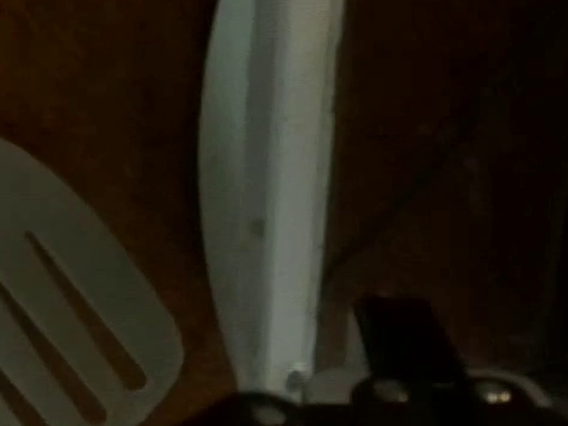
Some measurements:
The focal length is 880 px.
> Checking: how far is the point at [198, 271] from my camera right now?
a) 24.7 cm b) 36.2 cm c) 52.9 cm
a
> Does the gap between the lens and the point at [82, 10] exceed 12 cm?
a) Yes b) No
a
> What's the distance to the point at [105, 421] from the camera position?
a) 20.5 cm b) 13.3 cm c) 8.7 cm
a
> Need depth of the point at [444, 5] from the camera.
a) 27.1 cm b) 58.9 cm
a
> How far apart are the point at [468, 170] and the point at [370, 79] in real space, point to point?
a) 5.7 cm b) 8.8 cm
a
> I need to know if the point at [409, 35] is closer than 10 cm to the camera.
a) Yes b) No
b
